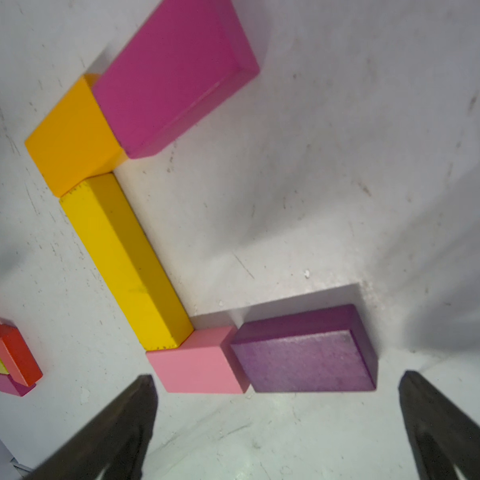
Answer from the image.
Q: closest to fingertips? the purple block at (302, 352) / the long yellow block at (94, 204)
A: the purple block
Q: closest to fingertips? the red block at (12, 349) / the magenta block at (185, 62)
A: the magenta block
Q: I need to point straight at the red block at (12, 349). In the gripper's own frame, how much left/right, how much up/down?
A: left 26.0 cm, then down 12.4 cm
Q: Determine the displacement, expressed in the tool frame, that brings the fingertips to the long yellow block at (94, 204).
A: left 8.7 cm, then up 4.3 cm, then forward 5.7 cm
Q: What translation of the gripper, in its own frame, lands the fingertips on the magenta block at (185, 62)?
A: left 2.9 cm, then up 9.5 cm, then forward 3.6 cm
